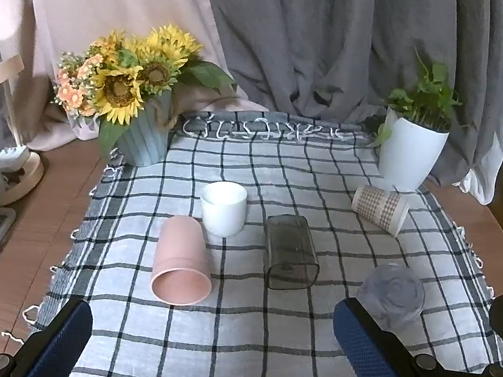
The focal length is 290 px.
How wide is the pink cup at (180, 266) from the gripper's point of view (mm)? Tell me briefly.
65 millimetres, roughly.
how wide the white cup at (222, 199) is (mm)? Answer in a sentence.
I'd estimate 62 millimetres.
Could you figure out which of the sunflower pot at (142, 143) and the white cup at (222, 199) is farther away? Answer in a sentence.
My answer is the sunflower pot.
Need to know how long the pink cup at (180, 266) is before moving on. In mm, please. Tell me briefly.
About 120 millimetres, I think.
